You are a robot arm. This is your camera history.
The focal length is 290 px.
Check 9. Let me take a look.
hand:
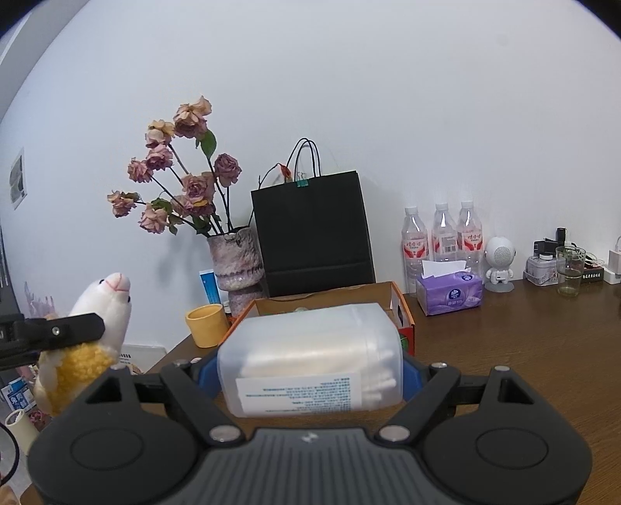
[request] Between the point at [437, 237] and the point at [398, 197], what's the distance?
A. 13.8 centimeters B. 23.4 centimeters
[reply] A
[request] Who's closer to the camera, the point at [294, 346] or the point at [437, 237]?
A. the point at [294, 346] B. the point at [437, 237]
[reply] A
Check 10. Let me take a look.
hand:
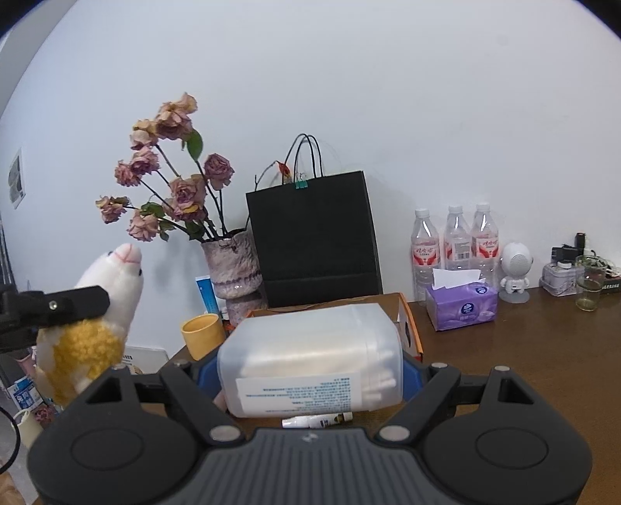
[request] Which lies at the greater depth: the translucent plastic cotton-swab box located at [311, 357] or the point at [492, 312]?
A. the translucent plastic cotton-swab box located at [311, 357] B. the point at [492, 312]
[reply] B
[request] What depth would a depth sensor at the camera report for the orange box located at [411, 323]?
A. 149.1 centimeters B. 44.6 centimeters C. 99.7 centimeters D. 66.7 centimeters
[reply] B
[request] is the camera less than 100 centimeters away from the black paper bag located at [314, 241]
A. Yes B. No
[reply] A
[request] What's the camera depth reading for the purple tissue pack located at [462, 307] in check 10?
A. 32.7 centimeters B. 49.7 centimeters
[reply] B
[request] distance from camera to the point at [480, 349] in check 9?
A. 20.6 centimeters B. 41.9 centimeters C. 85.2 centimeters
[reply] B
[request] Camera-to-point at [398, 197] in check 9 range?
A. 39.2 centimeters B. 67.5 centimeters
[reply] B
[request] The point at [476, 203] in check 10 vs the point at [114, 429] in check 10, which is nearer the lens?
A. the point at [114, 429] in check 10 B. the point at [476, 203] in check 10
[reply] A
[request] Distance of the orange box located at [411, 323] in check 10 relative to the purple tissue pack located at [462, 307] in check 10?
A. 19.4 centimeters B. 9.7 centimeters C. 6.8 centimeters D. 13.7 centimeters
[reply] D
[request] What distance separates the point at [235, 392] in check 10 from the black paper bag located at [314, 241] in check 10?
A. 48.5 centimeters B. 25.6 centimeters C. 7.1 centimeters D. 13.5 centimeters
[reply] A
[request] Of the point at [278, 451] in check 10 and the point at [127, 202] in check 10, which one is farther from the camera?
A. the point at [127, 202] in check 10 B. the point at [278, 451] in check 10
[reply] A
